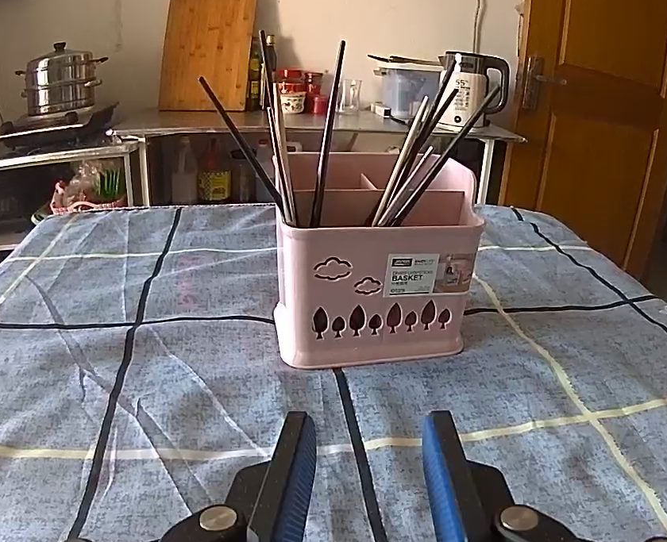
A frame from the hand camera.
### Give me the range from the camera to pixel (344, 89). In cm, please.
That's 158.7 centimetres.

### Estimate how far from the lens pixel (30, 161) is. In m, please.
Roughly 1.162 metres from the viewpoint.

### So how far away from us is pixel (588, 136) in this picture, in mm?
Around 1501 millimetres.

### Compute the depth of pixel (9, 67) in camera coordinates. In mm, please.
About 1415 millimetres.

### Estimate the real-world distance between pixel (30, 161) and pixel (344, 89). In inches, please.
About 40.5 inches.

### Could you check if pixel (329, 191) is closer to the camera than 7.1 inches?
No.

